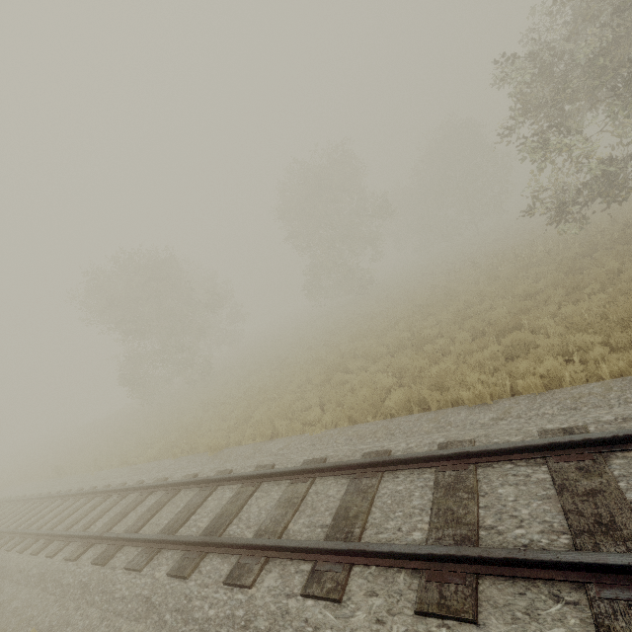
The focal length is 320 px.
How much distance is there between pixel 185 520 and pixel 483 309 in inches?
455

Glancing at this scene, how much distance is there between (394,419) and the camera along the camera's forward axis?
22.9 ft

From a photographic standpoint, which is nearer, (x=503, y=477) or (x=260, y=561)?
(x=503, y=477)

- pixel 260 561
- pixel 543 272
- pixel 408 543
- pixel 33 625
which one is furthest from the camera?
pixel 543 272

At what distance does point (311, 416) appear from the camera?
31.1ft

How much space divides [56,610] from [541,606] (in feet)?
26.0

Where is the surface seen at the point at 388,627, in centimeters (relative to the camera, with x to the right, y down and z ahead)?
(69, 295, 299)

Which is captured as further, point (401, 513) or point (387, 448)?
point (387, 448)

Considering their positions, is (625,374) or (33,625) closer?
(625,374)

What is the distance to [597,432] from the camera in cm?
402

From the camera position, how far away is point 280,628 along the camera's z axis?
3486 mm

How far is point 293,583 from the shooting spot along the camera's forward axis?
3.91 metres

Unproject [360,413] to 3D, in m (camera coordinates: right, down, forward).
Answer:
(1.16, 2.51, 8.15)

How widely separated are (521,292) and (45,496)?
19.7 metres

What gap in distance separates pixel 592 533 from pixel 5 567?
13025mm

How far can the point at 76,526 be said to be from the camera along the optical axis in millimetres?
8734

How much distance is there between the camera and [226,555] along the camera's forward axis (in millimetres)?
4934

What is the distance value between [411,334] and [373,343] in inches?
66.7

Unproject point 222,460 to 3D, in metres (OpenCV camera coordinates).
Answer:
(-2.63, 4.08, 8.91)

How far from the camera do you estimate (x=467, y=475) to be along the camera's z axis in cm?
422

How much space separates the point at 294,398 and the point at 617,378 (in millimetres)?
9330

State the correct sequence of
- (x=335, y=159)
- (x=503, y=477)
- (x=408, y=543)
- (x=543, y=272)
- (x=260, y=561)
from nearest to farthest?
(x=408, y=543) → (x=503, y=477) → (x=260, y=561) → (x=543, y=272) → (x=335, y=159)

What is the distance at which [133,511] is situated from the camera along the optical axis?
8023 mm
